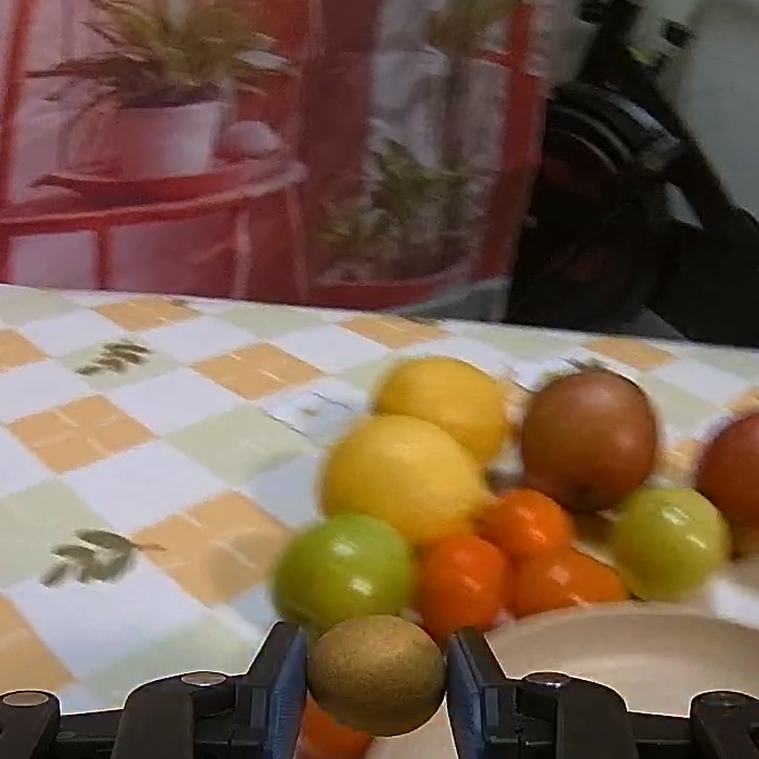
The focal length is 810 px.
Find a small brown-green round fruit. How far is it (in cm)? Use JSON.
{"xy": [376, 675], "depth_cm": 13.9}
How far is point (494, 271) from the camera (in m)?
1.425
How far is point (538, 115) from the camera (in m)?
1.286
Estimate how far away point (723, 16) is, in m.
1.321
